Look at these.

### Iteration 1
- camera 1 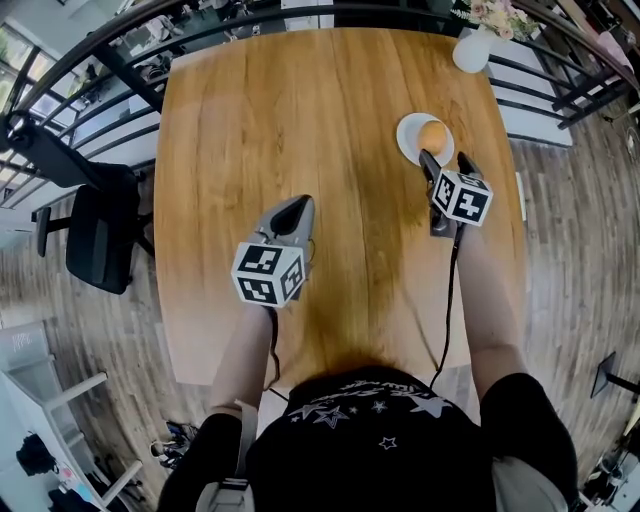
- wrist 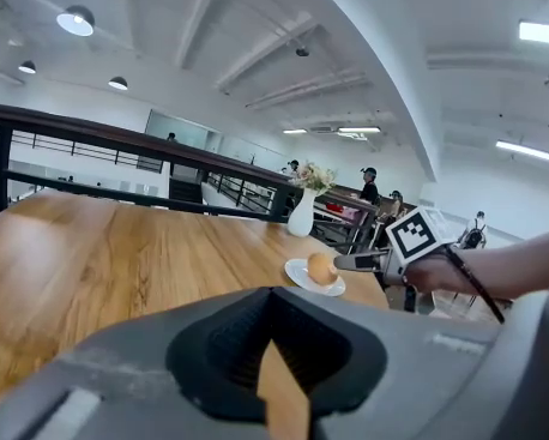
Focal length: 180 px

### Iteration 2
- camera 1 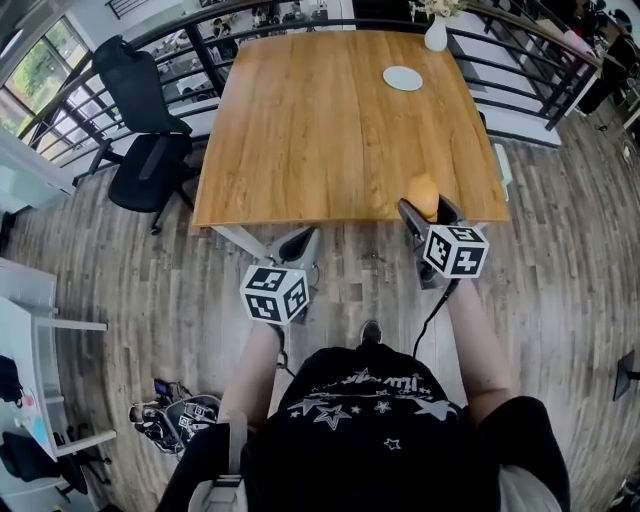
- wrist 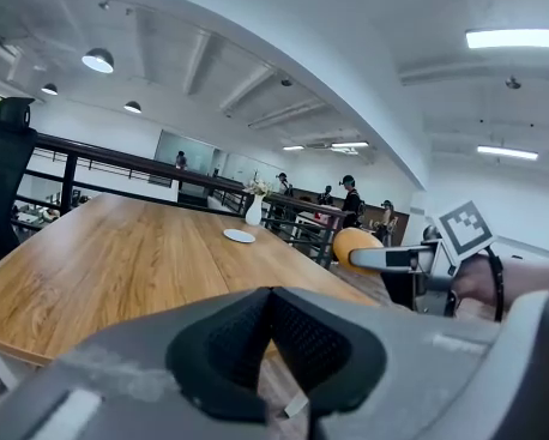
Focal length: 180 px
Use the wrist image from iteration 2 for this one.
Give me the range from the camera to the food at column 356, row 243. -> around 0.3 m
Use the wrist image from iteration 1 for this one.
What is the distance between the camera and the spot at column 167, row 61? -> around 3.5 m
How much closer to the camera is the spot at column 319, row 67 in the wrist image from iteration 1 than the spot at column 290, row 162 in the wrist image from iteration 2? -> 3.4 m
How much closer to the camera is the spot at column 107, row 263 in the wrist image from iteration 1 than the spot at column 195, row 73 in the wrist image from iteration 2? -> 3.4 m
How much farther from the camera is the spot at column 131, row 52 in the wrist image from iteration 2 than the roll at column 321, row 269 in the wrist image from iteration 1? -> 2.1 m
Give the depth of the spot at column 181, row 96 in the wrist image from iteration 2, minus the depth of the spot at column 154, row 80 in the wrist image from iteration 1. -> 0.9 m
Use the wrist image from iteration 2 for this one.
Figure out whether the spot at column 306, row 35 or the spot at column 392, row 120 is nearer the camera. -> the spot at column 306, row 35
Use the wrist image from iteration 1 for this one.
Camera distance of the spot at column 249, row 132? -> around 5.2 m
